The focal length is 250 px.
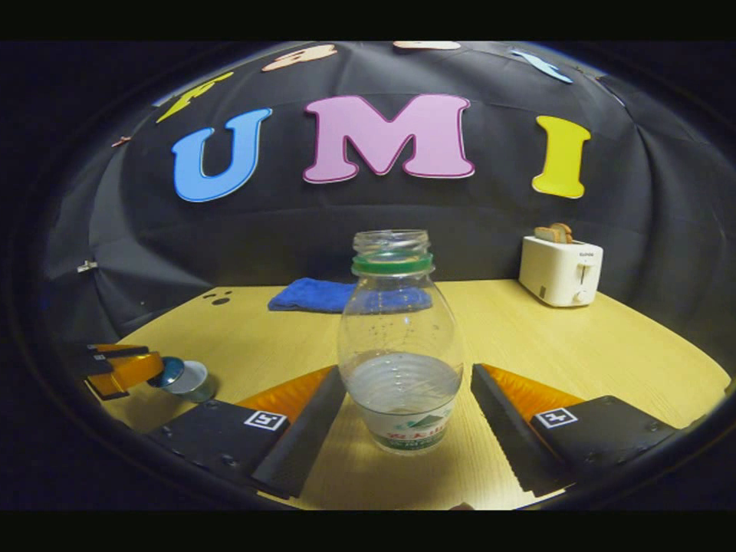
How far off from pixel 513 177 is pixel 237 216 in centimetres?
72.5

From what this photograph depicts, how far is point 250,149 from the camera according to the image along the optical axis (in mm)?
500

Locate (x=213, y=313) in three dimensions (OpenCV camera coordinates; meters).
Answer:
(-0.432, 0.110, 0.571)

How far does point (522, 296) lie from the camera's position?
48.9cm

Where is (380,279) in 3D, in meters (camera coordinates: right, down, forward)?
(0.006, 0.002, 0.109)

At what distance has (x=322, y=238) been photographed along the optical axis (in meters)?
0.615

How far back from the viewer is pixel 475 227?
0.552m

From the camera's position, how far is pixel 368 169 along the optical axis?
0.520 metres

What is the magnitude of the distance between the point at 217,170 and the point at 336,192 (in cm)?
36.6

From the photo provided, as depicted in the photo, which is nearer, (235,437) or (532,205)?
(235,437)

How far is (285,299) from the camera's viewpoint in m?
0.594

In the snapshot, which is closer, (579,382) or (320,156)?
(579,382)

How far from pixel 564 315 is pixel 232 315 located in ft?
2.504

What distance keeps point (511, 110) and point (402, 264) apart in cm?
65.8

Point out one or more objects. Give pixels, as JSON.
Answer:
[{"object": "green neck ring", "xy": [393, 266]}, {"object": "cup", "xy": [192, 379]}]

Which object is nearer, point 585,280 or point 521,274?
point 585,280

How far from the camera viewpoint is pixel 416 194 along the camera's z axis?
0.534m

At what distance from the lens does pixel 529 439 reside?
0.056 metres
